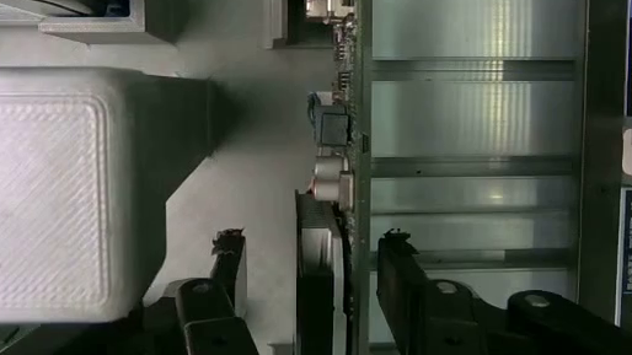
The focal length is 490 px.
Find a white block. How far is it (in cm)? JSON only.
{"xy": [5, 193], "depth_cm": 5.0}
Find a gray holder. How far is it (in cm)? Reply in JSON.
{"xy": [279, 25], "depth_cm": 15.1}
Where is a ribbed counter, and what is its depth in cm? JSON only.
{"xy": [471, 15], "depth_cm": 19.4}
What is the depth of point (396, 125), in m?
0.20
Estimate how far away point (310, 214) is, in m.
0.14
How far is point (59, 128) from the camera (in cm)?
5.0
